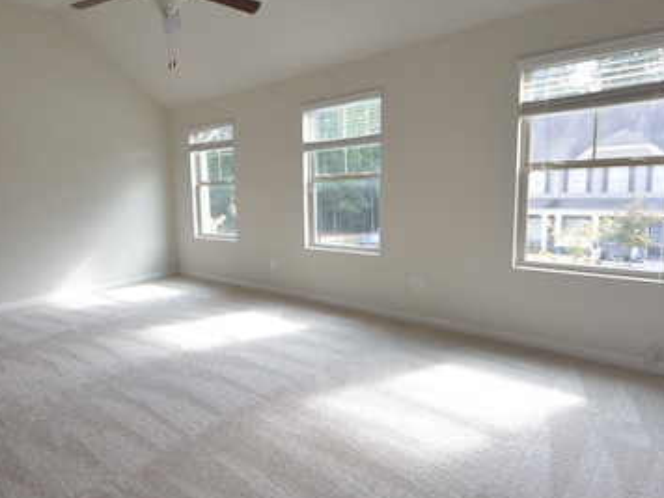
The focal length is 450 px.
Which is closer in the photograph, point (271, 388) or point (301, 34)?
point (271, 388)

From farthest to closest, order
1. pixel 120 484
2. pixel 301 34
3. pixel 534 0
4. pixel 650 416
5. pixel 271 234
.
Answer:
pixel 271 234 → pixel 301 34 → pixel 534 0 → pixel 650 416 → pixel 120 484

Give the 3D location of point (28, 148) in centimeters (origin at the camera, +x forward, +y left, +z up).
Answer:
(462, 347, 115)

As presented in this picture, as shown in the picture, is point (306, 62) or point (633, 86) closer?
point (633, 86)

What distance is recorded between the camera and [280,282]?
553 cm

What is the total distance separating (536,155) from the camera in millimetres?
3756

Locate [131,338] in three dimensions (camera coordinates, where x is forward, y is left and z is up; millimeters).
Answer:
(3885, 1845, -811)

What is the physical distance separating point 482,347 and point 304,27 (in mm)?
3152

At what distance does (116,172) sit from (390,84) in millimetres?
3611

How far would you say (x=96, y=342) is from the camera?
375 centimetres

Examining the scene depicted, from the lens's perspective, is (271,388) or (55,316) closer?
(271,388)

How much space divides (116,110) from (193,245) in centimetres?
209

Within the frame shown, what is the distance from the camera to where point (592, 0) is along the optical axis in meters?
3.37

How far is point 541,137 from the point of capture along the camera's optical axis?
372 centimetres

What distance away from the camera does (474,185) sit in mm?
4010

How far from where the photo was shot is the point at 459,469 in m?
2.34

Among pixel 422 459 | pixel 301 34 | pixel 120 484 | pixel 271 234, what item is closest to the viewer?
pixel 120 484

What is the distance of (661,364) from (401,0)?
3.16 m

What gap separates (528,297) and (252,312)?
2.54 m

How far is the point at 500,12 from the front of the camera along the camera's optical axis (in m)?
3.63

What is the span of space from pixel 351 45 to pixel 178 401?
11.2ft

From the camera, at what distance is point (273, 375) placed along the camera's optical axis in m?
3.27

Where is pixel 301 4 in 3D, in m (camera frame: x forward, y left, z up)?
(3.82, 0.30, 2.08)
